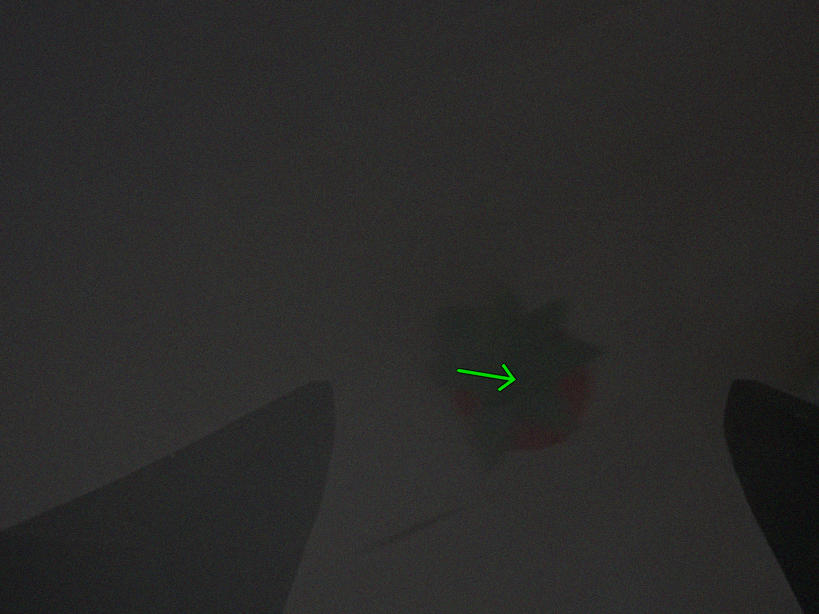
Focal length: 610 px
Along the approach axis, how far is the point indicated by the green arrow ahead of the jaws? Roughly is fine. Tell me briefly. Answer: 0.03 m more.
